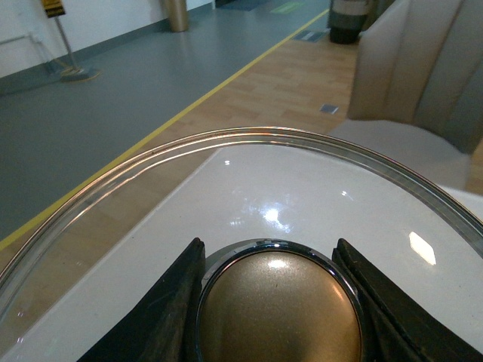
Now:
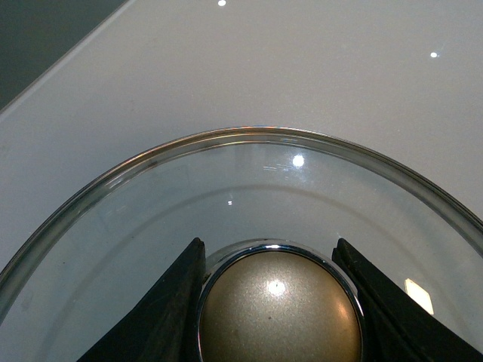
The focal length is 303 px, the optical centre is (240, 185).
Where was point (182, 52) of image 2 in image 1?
hidden
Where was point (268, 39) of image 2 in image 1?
hidden
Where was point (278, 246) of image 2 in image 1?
moved
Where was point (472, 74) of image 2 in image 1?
hidden
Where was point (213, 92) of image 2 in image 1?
hidden
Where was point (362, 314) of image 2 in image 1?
on the gripper
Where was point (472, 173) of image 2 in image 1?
out of view
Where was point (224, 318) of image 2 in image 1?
moved
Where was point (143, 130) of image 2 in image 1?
hidden
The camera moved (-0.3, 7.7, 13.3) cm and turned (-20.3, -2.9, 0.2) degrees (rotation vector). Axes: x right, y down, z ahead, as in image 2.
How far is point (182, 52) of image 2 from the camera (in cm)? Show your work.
Match in image 1: hidden, so can't triangulate
Estimated depth: about 27.4 cm
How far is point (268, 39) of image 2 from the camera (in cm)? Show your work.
Match in image 1: hidden, so can't triangulate
Estimated depth: about 27.6 cm
